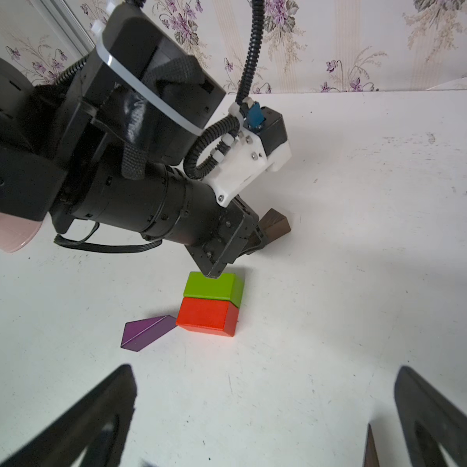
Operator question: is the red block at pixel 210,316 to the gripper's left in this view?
yes
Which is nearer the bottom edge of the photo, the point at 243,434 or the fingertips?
the point at 243,434
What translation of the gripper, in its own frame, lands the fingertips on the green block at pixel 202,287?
left: 2.5 inches, down: 3.9 inches, forward: 7.0 inches
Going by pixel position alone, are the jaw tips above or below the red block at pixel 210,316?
below
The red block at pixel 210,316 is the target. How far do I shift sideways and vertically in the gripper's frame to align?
left: 2.0 inches, down: 4.4 inches
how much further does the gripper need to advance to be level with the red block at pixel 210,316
5.8 inches
